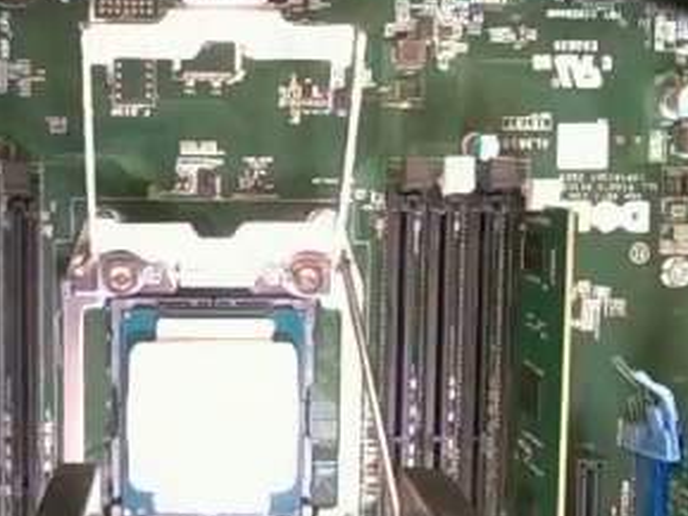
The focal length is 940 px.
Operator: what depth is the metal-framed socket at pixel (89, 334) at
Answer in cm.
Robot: ~23.1 cm
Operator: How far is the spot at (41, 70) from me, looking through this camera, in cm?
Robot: ~22.2 cm
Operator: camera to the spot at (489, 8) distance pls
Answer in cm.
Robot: ~24.3 cm
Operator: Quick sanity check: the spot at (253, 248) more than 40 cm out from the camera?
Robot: No
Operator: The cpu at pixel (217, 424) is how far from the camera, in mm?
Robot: ~234 mm
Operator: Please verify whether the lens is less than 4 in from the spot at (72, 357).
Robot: No
